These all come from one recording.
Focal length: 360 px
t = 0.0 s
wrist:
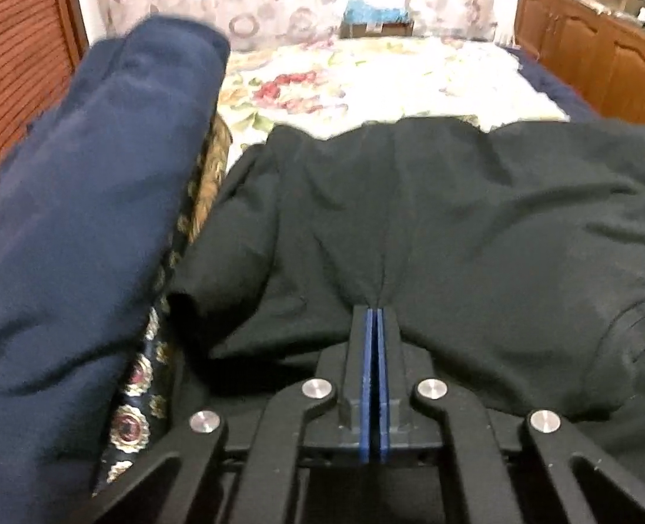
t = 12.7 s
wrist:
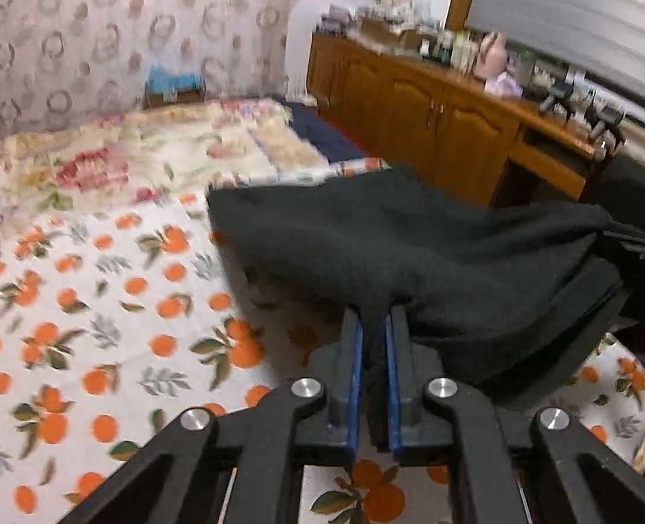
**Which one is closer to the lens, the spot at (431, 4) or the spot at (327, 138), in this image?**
the spot at (327, 138)

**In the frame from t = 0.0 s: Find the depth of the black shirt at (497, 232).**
0.183 m

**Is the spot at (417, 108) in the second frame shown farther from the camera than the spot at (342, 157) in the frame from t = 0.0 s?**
yes

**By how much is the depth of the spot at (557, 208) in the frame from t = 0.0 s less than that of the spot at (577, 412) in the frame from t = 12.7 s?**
0.038 m

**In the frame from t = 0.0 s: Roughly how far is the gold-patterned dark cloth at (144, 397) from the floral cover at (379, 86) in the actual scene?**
0.977 m

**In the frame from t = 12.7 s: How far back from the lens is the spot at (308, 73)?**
2.167 m

